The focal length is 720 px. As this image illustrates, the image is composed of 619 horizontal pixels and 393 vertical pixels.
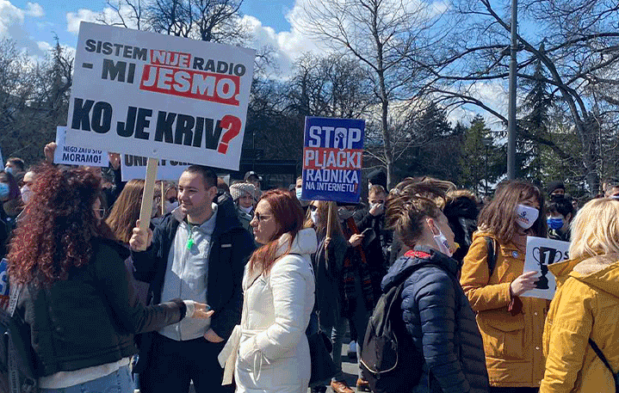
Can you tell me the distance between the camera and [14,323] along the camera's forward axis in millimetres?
3080

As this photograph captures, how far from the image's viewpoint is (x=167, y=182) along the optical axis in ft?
24.4

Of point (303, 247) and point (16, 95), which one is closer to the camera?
point (303, 247)

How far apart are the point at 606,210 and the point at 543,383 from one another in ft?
2.77

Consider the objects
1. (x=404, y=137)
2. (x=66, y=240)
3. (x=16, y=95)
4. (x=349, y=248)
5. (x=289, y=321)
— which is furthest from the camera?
(x=16, y=95)

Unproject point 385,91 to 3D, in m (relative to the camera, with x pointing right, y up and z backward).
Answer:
(2.42, 3.36, -23.20)

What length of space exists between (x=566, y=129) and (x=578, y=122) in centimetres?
383

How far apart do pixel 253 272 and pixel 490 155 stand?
1915 inches

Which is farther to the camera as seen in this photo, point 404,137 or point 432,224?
point 404,137

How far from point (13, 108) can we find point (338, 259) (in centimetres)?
3659

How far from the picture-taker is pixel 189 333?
14.1 feet

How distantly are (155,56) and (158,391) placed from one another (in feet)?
6.60

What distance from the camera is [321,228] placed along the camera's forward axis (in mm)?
6878

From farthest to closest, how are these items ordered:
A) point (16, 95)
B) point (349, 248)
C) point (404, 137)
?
point (16, 95), point (404, 137), point (349, 248)

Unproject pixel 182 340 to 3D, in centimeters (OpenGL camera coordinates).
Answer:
(-76, -86, -430)

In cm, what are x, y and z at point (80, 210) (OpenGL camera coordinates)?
(-101, -6, -317)

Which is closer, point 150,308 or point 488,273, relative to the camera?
point 150,308

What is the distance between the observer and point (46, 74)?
40.9 metres

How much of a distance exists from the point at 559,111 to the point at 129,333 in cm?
2183

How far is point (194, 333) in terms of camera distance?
14.1 ft

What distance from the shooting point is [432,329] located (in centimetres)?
313

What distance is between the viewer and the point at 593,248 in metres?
3.26

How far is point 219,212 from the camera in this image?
14.7 feet
